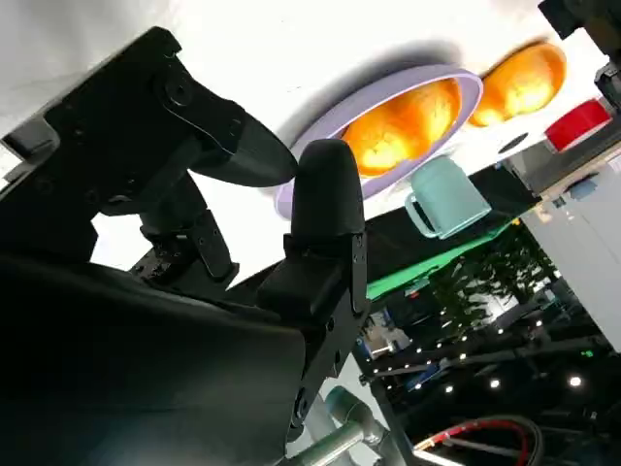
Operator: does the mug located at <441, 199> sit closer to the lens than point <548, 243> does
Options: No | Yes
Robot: Yes
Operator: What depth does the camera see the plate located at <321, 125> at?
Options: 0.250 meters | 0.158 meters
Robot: 0.250 meters
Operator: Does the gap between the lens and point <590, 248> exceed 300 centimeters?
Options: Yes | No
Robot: No
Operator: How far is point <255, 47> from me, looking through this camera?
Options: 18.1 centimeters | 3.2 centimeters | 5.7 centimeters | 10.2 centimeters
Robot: 18.1 centimeters
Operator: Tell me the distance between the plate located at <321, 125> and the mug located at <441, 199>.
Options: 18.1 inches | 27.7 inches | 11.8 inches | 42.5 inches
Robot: 11.8 inches
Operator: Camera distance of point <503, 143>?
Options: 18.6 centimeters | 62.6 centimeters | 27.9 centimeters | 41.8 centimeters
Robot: 62.6 centimeters
